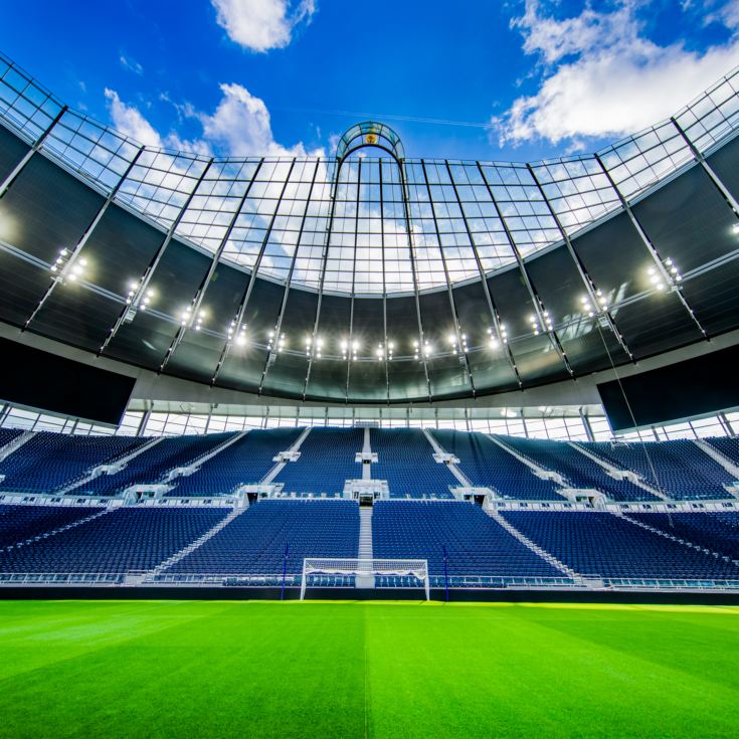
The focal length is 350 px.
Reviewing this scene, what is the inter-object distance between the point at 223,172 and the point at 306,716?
28687 millimetres

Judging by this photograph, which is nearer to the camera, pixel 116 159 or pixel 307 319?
pixel 116 159

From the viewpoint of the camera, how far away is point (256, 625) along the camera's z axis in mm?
7887

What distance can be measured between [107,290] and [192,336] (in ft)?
21.6

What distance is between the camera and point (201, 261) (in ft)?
88.9

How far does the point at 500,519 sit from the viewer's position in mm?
23203

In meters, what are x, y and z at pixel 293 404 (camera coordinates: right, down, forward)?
(-8.49, 3.91, 39.19)

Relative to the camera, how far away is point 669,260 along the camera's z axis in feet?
77.0

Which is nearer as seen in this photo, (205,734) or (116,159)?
(205,734)

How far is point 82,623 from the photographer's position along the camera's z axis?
8.12 metres

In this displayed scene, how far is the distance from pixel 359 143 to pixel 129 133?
1423 centimetres

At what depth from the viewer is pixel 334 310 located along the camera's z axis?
31.7 m

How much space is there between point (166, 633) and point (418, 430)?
34.3 meters

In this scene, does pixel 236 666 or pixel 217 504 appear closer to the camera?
pixel 236 666

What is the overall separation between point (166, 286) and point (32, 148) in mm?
9870

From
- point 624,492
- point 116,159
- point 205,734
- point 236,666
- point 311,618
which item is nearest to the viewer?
point 205,734

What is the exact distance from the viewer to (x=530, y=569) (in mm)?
17391

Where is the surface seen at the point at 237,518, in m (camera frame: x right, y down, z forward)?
(-8.51, 9.61, 22.78)

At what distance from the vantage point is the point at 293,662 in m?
4.81

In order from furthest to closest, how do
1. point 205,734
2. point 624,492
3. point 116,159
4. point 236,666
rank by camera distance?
point 624,492, point 116,159, point 236,666, point 205,734

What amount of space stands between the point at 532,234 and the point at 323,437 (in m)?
26.8

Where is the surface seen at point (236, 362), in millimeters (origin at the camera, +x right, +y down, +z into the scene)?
(-12348, -655, 32812)

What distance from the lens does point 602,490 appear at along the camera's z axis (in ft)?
87.5
